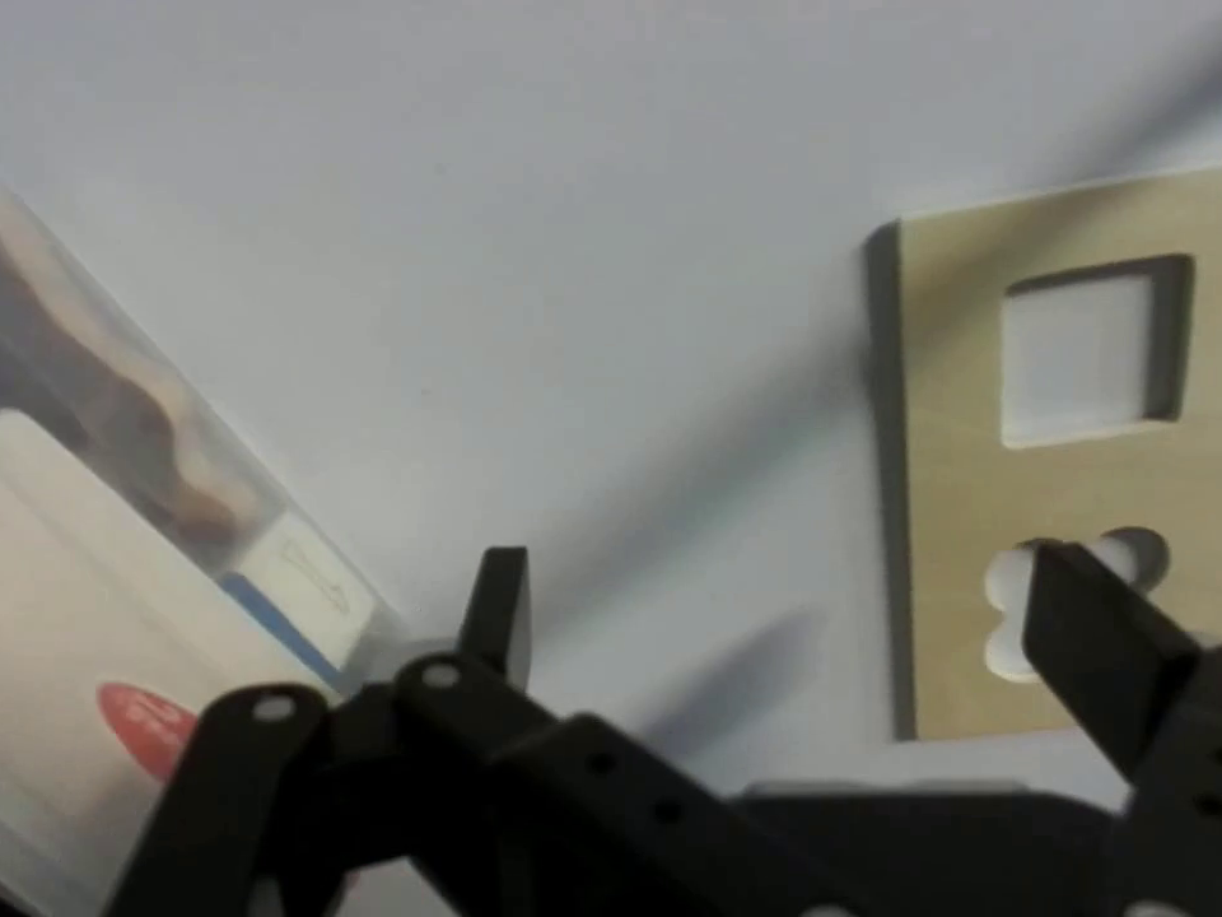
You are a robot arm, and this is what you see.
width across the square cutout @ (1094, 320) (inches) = 1.4
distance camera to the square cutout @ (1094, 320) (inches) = 7.1
